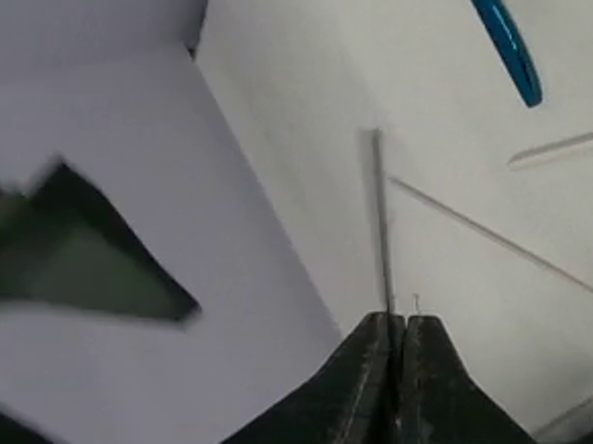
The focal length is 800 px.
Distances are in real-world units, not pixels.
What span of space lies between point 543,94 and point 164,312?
0.235 m

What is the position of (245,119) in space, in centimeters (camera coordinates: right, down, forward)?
(-4.7, -10.1, 80.4)

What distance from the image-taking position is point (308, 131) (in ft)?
2.271

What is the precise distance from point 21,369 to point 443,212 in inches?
15.28

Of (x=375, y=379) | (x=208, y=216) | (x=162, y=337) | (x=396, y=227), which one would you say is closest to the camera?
(x=375, y=379)

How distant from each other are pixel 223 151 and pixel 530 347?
1.414 feet

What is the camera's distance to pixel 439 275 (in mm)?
585

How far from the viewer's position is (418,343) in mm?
121

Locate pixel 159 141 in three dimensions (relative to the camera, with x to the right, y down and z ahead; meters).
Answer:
(-0.133, -0.080, 0.833)

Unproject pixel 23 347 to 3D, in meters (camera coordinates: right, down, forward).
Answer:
(-0.228, 0.107, 0.717)

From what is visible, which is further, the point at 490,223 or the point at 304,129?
the point at 304,129

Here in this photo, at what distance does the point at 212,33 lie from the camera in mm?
806

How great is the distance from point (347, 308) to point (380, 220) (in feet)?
0.435

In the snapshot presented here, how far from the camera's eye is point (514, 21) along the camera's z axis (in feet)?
1.419

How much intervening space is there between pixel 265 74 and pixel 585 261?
1.253ft

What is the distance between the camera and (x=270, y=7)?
684 millimetres

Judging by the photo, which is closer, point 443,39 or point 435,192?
point 443,39

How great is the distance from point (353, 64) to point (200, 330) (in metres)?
0.300

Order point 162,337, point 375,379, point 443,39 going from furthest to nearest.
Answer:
point 162,337
point 443,39
point 375,379

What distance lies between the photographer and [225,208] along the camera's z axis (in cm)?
81.6

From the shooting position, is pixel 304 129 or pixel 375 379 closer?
pixel 375 379

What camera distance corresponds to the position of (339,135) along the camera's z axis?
0.651 metres

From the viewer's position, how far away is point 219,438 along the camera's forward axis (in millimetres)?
717
